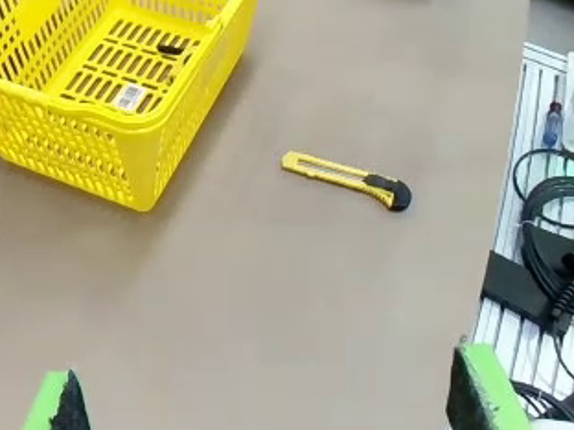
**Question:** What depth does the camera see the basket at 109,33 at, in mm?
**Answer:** Roughly 803 millimeters from the viewpoint.

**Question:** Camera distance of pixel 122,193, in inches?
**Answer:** About 25.0 inches from the camera.

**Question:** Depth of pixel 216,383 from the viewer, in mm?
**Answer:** Close to 584 millimeters.

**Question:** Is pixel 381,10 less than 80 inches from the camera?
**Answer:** yes

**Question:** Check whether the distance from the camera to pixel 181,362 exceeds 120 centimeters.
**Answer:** no

